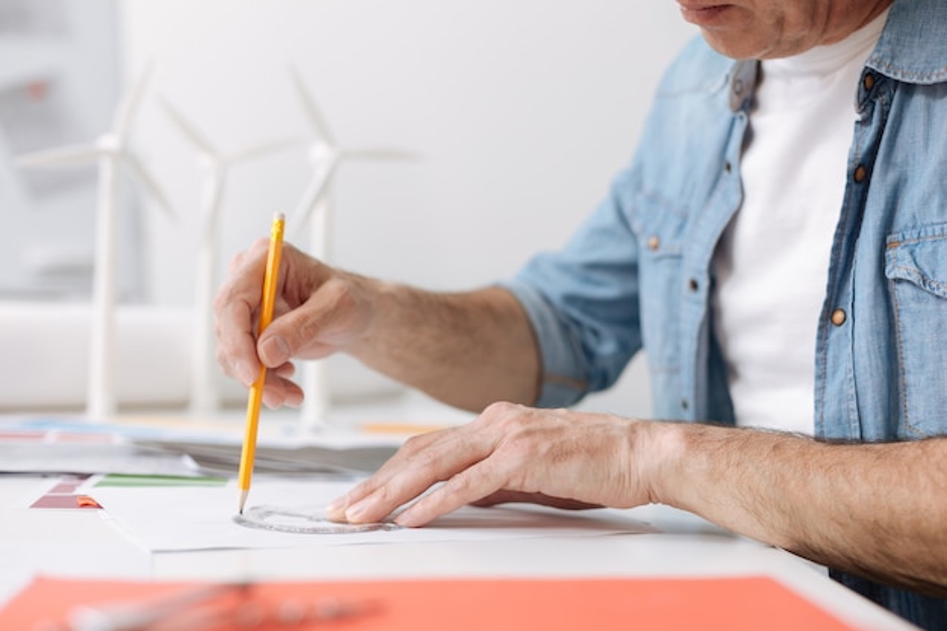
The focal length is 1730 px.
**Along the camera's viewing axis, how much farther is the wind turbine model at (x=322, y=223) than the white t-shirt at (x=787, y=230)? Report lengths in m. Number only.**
0.39

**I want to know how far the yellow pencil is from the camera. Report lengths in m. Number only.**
1.03

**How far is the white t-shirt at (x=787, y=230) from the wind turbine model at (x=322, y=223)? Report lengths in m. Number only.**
0.53

